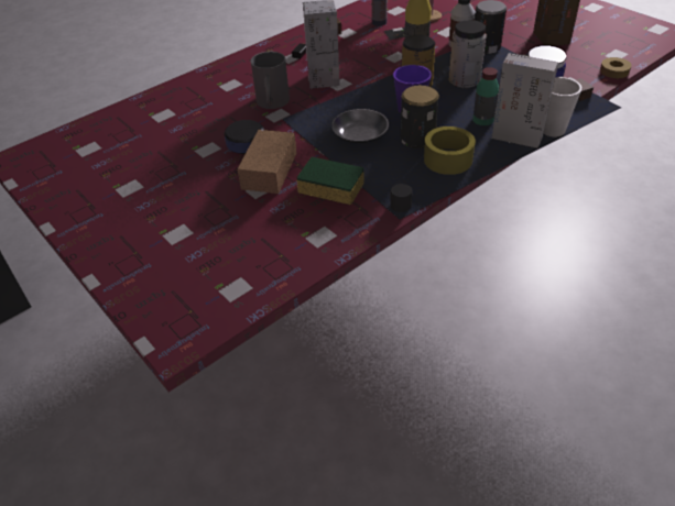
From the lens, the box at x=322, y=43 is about 148 cm away.
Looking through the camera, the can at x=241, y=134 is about 137 cm away.
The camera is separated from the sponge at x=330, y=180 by 124 cm.
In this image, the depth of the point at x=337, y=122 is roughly 141 cm.
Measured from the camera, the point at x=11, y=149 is 143 cm away.
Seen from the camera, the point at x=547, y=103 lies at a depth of 129 cm.
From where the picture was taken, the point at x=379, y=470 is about 160 cm away.
